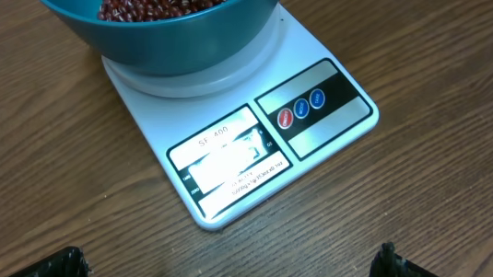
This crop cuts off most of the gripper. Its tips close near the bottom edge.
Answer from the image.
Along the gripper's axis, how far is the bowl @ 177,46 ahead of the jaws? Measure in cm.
To be level with the bowl @ 177,46, the gripper must still advance 9.9 cm.

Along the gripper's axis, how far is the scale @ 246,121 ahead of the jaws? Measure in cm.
To be level with the scale @ 246,121, the gripper must still advance 13.1 cm.

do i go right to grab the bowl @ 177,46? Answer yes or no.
No.

